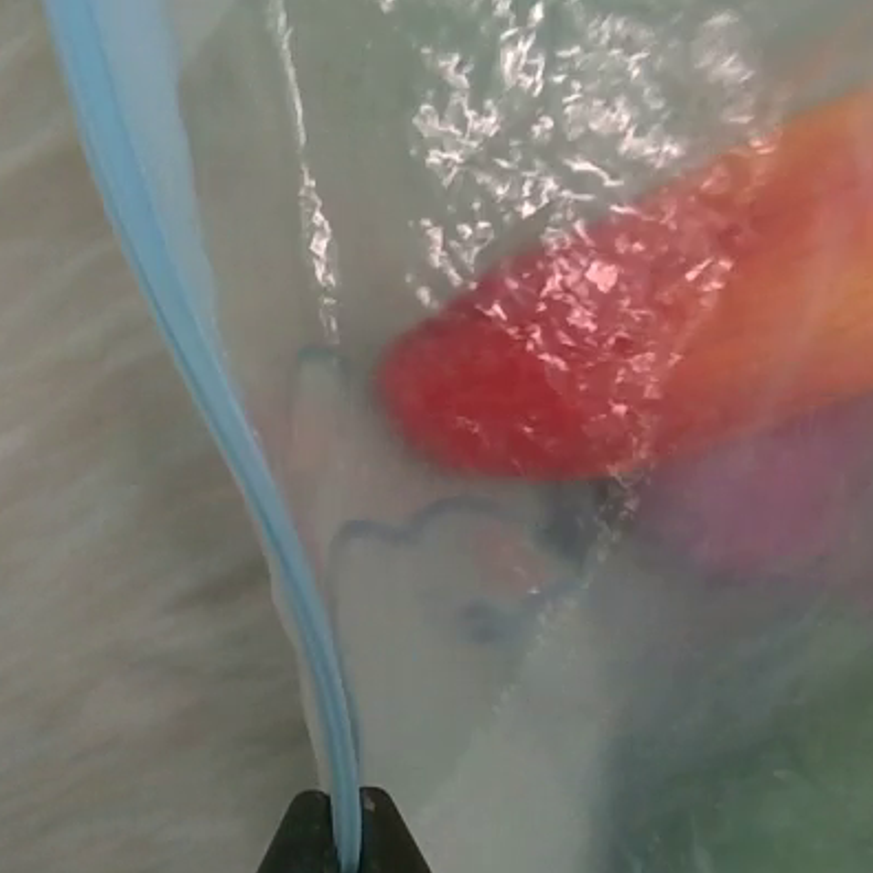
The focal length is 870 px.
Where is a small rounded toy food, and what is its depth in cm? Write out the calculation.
Location: (647, 322)
Endpoints: (682, 180), (760, 425)
Size in pixels = √((760 - 682)² + (425 - 180)²) = 257 px
Physical size ≈ 5.3 cm
Depth = focal length × physical size / size in pixels = 870 × 5.3 / 257 = 17.9 cm
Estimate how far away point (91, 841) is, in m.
0.15
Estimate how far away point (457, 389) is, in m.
0.17
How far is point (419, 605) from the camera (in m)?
0.17
